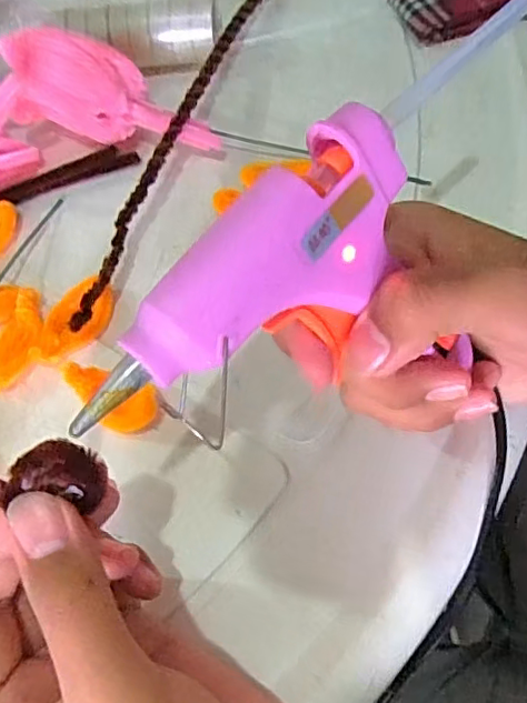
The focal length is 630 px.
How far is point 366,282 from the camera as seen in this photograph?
0.639ft

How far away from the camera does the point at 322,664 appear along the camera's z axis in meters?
0.23

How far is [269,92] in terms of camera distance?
367mm

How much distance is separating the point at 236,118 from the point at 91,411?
24.6 cm

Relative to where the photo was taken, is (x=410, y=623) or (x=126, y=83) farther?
(x=126, y=83)

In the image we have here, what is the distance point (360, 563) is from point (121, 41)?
0.31 m

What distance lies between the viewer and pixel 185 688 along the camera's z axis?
0.18 metres

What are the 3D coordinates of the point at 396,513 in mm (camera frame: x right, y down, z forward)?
(54, 67, 259)

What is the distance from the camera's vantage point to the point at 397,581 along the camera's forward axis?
9.69 inches

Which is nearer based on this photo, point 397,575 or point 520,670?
point 397,575

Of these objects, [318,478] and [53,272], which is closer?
[318,478]

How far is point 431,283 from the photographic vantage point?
0.18 meters

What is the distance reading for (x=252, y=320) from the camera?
6.99 inches

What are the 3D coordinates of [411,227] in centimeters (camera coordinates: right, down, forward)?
(5.0, -4.2, 21.7)

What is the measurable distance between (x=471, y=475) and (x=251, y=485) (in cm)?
9.1

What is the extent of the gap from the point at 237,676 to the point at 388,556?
0.07 meters

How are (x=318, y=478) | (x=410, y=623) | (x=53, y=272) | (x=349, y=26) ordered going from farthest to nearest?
(x=349, y=26) → (x=53, y=272) → (x=318, y=478) → (x=410, y=623)

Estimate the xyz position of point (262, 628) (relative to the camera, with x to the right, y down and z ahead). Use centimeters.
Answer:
(0.0, 10.8, 24.2)

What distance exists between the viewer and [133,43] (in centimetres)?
36.9

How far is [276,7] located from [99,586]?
361mm

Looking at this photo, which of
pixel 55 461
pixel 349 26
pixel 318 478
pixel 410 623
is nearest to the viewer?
pixel 55 461

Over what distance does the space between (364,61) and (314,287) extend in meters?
0.23

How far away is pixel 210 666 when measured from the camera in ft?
0.74
